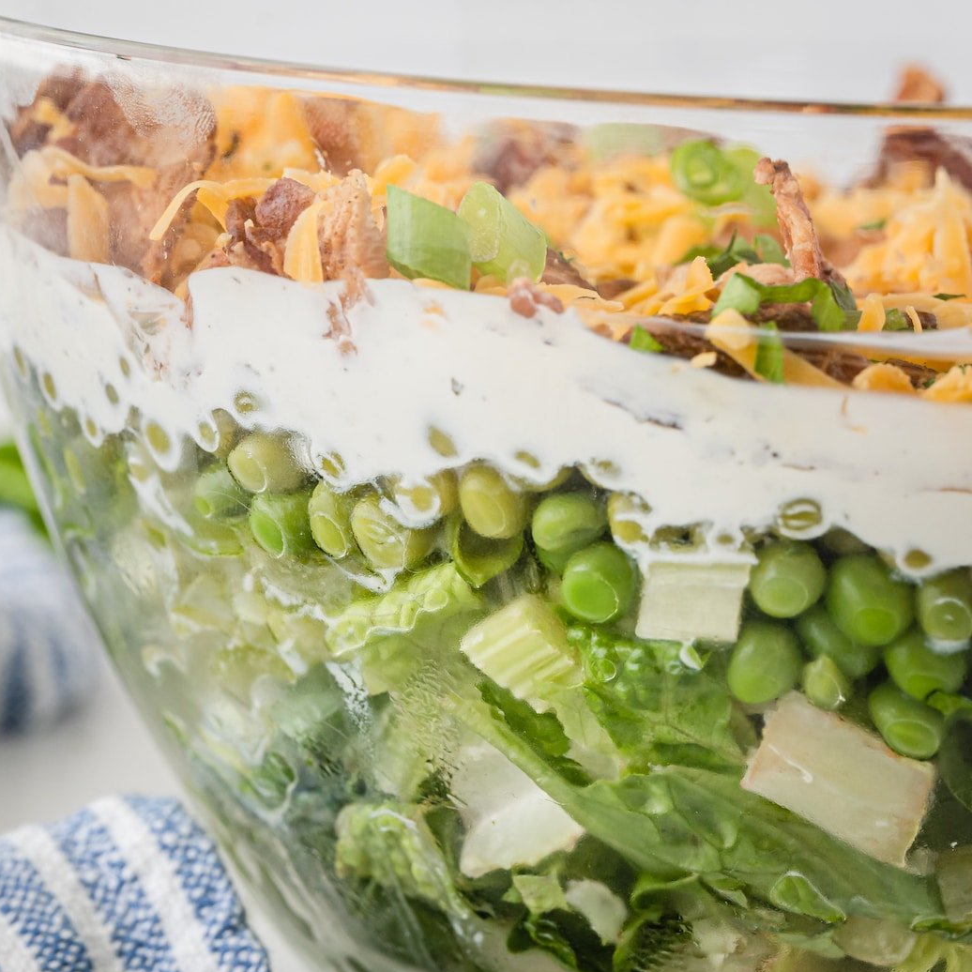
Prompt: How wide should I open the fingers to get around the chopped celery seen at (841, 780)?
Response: 12 mm

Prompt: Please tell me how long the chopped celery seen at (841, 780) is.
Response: 20 mm

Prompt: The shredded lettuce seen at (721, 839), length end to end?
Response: 61 mm

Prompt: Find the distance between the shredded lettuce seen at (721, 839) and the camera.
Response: 286 mm

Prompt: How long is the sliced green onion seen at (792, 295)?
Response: 15 mm

